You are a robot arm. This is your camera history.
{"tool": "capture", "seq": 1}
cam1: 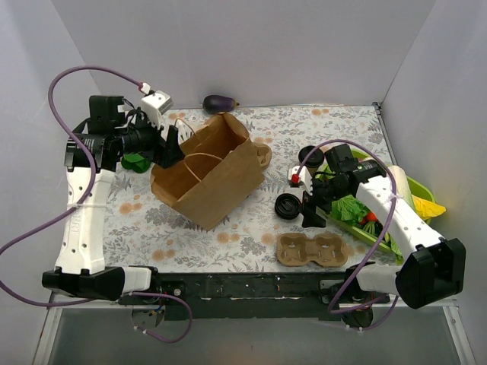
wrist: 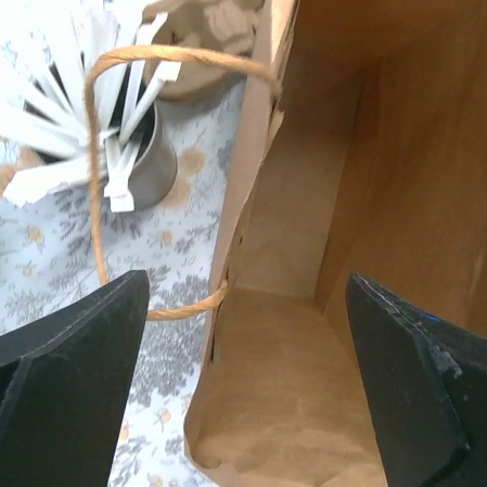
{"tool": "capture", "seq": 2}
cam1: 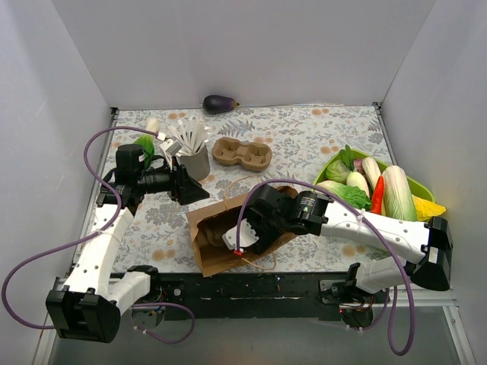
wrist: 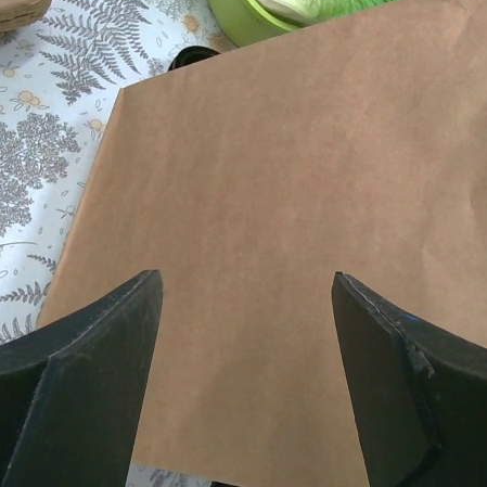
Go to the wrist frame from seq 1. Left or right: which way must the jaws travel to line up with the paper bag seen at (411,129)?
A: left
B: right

B: right

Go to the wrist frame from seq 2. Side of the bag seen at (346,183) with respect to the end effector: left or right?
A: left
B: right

B: right

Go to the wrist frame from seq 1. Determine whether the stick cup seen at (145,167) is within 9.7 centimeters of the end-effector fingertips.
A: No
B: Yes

A: No

